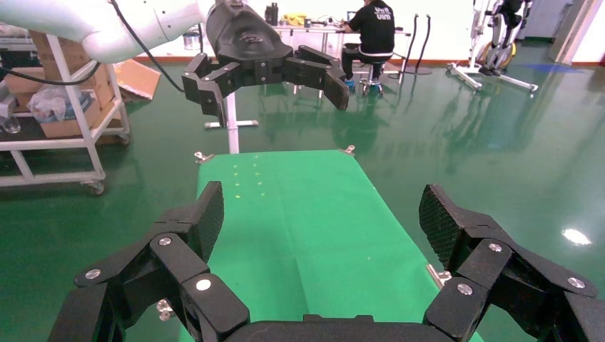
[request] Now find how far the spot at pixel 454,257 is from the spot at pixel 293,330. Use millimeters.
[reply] About 79mm.
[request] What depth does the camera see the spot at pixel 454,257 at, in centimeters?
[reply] Approximately 12.0cm.
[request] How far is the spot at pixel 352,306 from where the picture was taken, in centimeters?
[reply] That's 65.4cm.
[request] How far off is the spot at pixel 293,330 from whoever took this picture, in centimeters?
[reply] Looks like 6.9cm.
